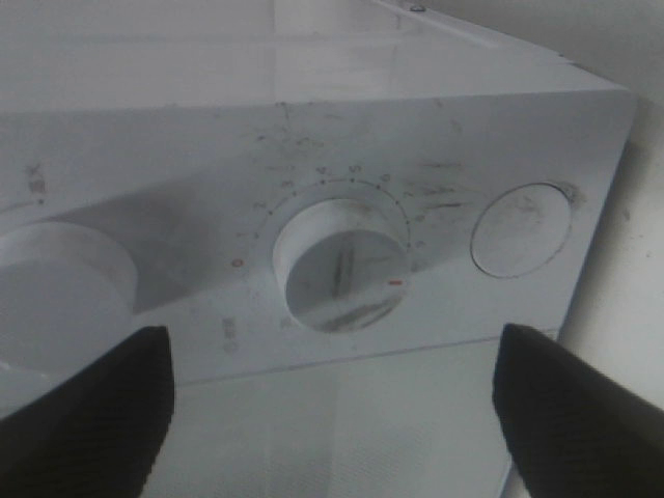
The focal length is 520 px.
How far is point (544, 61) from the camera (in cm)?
17.4
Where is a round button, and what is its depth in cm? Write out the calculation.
Position in the image: (521, 231)
Opposite edges: (482, 270), (560, 192)
Size in the image = sqrt((560 - 482)^2 + (270 - 192)^2) = 110 px
True size: about 3.4 cm
Distance from the camera = focal length * true size / size in the image = 520 * 3.4 / 110 = 16.1 cm
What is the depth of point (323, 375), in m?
0.179
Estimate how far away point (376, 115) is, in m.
0.135
